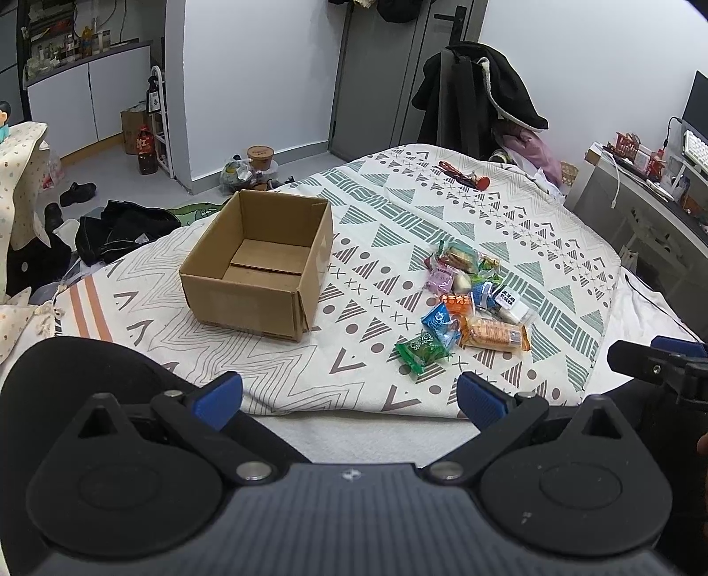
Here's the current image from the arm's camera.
The range from the camera to the snacks @ (469, 301) is 45.6 centimeters.
Going straight from the snacks @ (469, 301) to the box @ (261, 266) covers 31.7 centimeters.
When the box @ (261, 266) and the bed @ (553, 213) are compared by distance to the camera, the closer is the box.
The surface at (176, 227) appears at a camera distance of 109.6 centimeters.
Of the surface at (486, 252) and the surface at (357, 378), the one with the larger depth is the surface at (486, 252).
The camera sees the surface at (119, 337) at a depth of 36.3 centimeters.
The bed @ (553, 213) and the surface at (486, 252) sit about 36.6 centimeters from each other.
The image puts the surface at (246, 84) at a depth of 125.6 centimeters.
